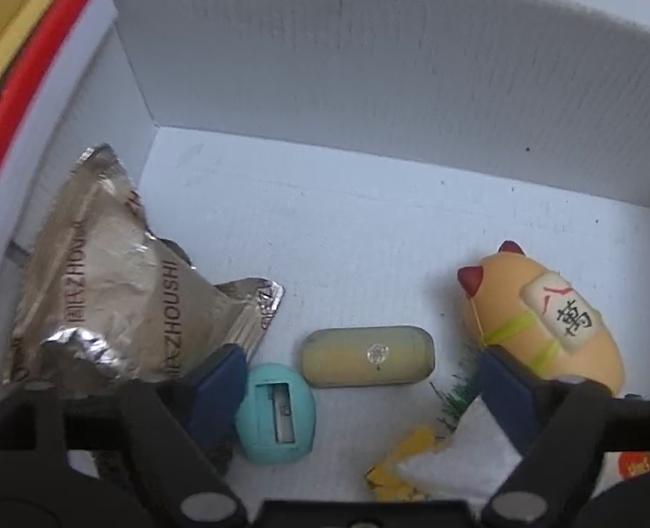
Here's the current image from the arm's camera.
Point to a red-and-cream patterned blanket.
I don't see the red-and-cream patterned blanket anywhere in the frame.
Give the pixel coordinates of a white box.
x=447, y=90
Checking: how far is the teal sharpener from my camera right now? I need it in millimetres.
In camera coordinates, the teal sharpener has a depth of 193 millimeters.
